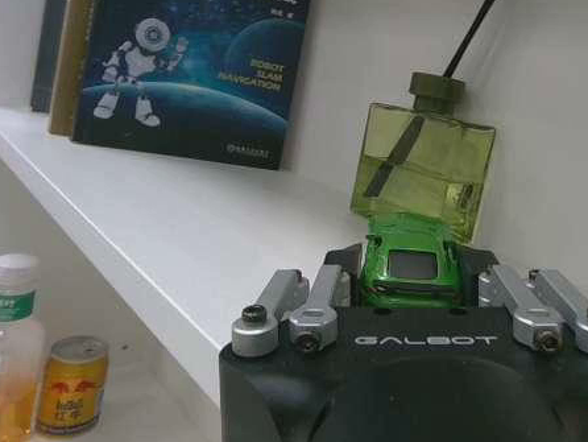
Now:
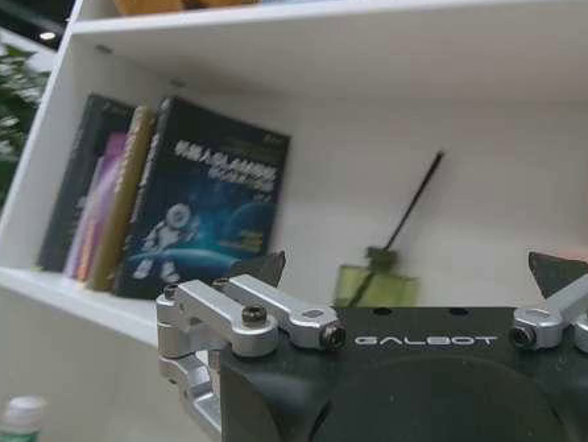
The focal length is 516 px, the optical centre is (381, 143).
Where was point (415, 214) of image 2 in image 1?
moved
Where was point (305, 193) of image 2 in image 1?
moved
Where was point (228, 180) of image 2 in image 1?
moved
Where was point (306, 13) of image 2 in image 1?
out of view
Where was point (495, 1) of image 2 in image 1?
out of view
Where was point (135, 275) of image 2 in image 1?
on the gripper
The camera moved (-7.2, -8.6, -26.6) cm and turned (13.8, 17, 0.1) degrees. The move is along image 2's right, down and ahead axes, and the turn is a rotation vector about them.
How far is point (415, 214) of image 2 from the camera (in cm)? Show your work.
Same point in image 1: it moved, so can't triangulate
Depth ≈ 8.4 cm
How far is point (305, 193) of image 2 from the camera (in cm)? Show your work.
Same point in image 1: it moved, so can't triangulate
Depth ≈ 9.7 cm
